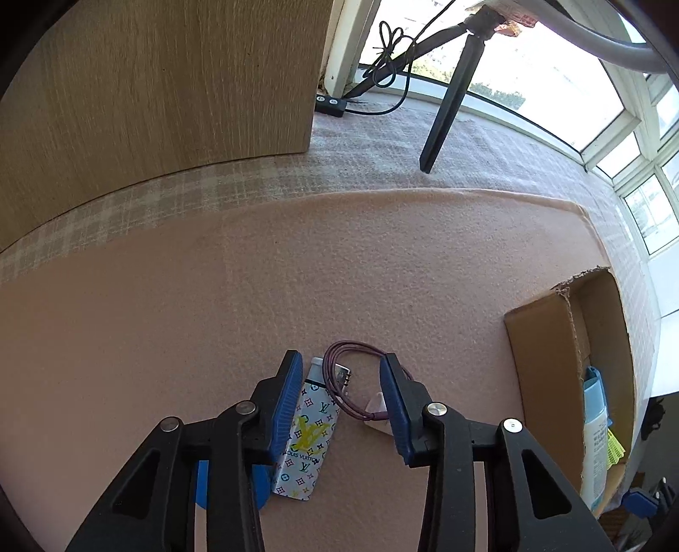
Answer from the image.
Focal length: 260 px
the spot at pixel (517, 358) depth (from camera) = 17.2 centimeters
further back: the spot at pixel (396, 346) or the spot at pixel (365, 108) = the spot at pixel (365, 108)
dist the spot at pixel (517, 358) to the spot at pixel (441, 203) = 14.8 centimeters
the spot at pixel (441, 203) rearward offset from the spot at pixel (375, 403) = 7.2 centimeters
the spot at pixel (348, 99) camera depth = 24.8 centimeters
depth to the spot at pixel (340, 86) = 23.1 centimeters
